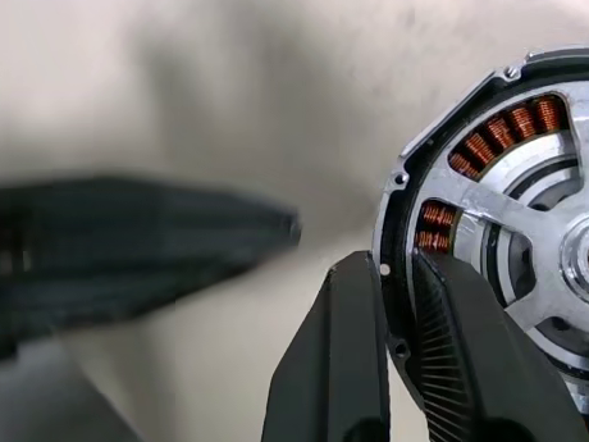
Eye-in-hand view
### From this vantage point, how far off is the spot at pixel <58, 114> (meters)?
0.17

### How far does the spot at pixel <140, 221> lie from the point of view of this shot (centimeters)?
10

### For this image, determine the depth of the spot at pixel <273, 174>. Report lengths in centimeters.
15

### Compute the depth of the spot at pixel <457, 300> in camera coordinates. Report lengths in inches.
3

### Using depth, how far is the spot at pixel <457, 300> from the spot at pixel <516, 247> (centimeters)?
3

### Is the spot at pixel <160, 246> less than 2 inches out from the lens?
no

